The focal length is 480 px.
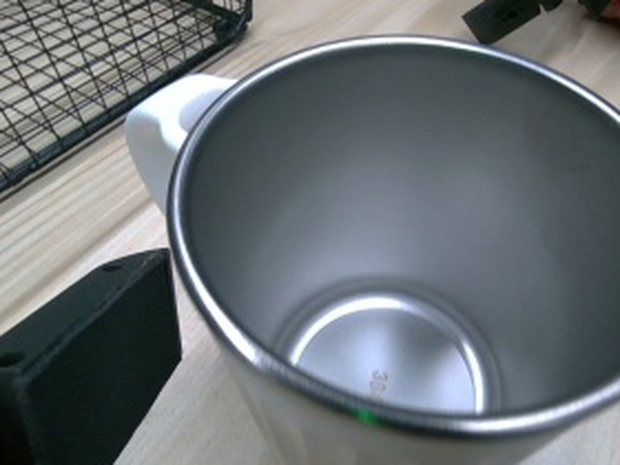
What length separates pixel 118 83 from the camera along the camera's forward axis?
277 mm

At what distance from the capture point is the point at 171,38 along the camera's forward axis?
31.0 centimetres

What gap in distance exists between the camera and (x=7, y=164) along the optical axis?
0.241 meters

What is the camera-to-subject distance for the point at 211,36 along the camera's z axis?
0.309 m

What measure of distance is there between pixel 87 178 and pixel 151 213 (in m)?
0.040

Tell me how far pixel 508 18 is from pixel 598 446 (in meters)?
0.233

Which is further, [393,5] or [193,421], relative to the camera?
[393,5]

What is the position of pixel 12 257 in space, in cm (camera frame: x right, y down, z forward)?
(-11.8, 1.0, 20.6)

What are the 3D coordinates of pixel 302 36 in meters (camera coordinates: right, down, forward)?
(-0.004, -0.125, 0.310)

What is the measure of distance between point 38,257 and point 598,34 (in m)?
0.367

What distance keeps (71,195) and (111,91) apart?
0.077 m

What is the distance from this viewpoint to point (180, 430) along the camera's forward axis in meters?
0.160

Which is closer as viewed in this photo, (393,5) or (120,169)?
(120,169)

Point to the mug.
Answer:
(432, 264)

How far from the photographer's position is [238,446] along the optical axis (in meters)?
0.156

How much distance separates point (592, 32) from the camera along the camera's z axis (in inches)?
12.71

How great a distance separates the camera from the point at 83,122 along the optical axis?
25.1cm

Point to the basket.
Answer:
[34, 76]

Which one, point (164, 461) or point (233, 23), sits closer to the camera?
point (164, 461)
